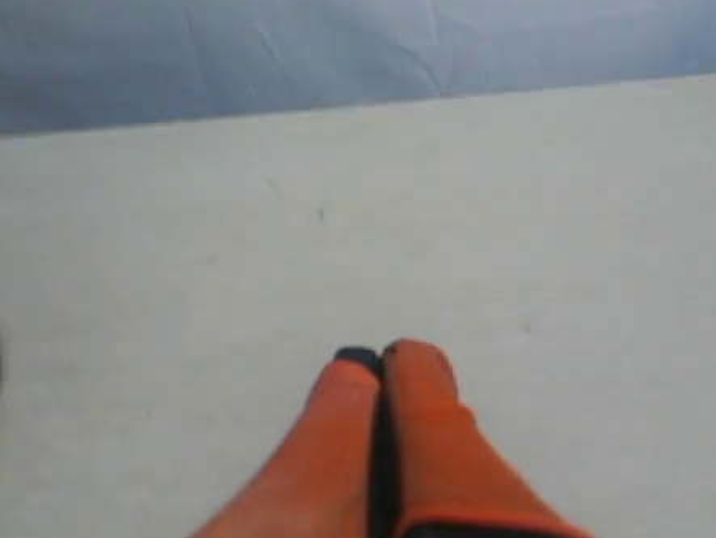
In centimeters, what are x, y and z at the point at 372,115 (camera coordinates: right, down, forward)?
(1.3, -13.4, 68.4)

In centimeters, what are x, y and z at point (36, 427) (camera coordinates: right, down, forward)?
(-16.3, 7.9, 42.3)

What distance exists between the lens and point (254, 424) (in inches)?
15.99

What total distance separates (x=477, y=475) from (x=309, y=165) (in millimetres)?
552

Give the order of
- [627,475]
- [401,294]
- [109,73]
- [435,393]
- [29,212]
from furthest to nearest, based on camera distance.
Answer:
[109,73], [29,212], [401,294], [627,475], [435,393]

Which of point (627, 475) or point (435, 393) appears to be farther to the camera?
point (627, 475)

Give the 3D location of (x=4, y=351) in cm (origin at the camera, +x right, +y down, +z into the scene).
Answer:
(-20.4, 4.6, 47.7)

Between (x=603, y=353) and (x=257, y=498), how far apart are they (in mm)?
365

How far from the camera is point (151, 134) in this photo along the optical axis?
702 mm

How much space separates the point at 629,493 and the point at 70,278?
1.196 ft

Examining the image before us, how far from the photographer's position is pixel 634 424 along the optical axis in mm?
377

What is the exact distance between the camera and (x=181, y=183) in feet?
2.041

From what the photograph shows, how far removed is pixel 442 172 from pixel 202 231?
0.588 feet

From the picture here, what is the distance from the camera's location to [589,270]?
47.2cm

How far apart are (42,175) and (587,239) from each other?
438 millimetres

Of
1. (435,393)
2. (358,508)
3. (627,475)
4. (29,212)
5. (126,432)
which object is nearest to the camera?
(358,508)

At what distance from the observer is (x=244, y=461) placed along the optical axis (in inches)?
15.28

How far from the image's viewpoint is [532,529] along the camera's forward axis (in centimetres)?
7.3

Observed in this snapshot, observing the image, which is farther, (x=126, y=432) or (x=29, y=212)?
(x=29, y=212)

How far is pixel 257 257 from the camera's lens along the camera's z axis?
0.524 metres

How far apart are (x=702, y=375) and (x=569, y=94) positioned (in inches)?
13.51

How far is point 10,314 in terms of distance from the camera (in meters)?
0.507

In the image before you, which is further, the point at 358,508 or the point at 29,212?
the point at 29,212
